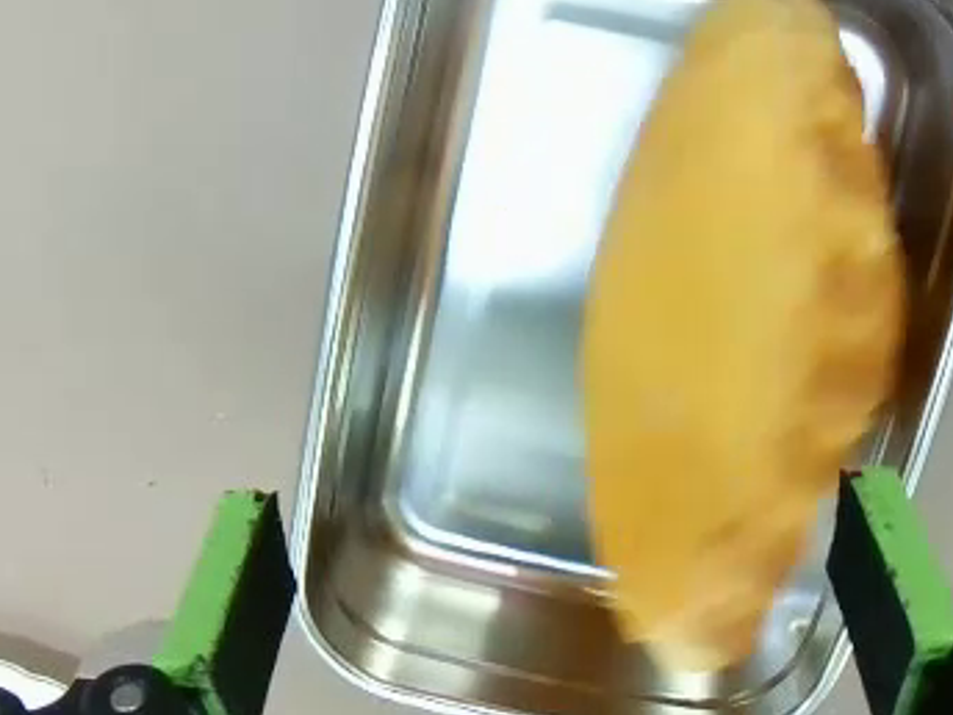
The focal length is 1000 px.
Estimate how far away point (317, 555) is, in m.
0.213
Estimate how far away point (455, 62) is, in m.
0.233
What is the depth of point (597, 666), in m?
0.232
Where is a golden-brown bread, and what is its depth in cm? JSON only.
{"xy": [743, 322], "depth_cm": 19.0}
